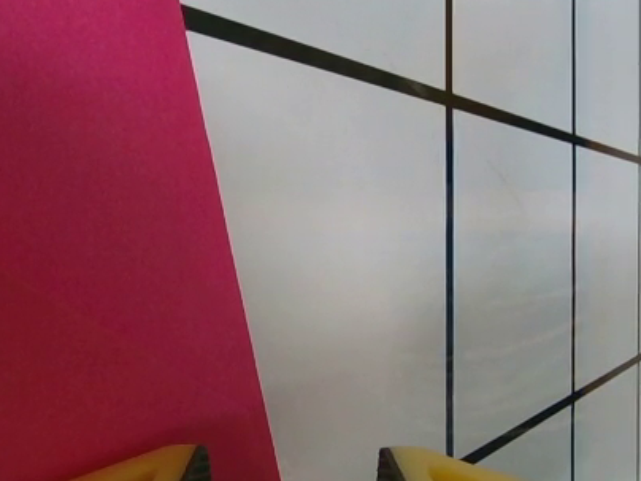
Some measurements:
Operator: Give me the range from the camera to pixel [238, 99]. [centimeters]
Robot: 11.0 cm
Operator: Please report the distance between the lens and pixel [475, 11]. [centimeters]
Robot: 18.2 cm
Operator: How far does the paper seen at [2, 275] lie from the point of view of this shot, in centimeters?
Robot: 7.7 cm
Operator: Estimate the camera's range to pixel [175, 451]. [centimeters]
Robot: 8.5 cm
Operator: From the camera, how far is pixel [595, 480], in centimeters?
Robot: 27.2 cm
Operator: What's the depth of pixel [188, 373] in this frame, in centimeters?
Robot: 9.8 cm
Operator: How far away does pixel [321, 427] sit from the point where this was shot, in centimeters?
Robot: 12.8 cm
